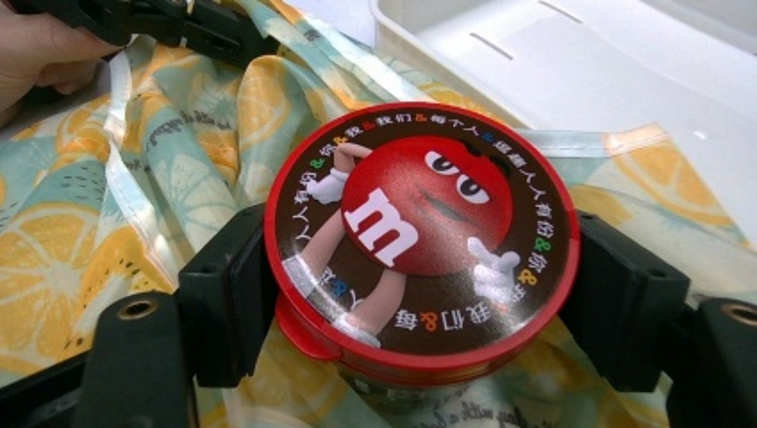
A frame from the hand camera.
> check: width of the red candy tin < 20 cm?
Yes.
